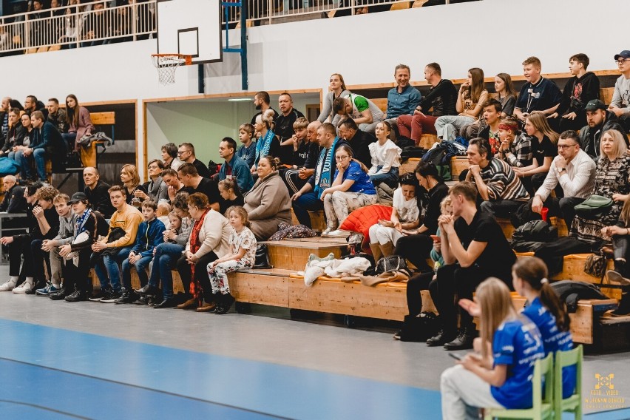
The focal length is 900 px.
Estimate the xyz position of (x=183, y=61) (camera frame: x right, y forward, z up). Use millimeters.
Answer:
(-2242, 15336, 2546)

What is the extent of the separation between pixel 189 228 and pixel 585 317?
5016mm

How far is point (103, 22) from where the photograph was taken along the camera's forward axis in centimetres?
1770

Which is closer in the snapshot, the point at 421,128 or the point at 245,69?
the point at 421,128

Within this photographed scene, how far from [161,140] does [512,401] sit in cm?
1354

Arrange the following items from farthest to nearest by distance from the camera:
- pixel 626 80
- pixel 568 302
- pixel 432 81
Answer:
1. pixel 432 81
2. pixel 626 80
3. pixel 568 302

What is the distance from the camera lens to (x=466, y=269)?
299 inches

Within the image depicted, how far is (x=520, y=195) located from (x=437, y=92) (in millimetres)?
2984

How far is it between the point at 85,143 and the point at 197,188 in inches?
262

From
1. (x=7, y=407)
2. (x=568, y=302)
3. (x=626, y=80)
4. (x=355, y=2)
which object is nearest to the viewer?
(x=7, y=407)

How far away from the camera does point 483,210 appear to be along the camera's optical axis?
29.1ft

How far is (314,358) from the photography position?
7590 mm

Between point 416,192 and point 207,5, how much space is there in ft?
22.9

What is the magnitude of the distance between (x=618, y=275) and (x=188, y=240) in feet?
16.4

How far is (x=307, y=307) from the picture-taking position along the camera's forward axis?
31.0ft

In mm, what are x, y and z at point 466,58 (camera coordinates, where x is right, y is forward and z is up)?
(2093, 12422, 2093)

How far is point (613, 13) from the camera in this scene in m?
11.0

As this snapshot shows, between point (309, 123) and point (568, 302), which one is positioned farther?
point (309, 123)

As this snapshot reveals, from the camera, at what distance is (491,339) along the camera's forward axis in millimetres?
4492

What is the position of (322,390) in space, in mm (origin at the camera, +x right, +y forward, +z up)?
(56, 6465, -1297)

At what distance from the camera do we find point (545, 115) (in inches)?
389

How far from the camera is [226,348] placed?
8.11 meters

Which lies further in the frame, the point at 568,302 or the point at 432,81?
the point at 432,81
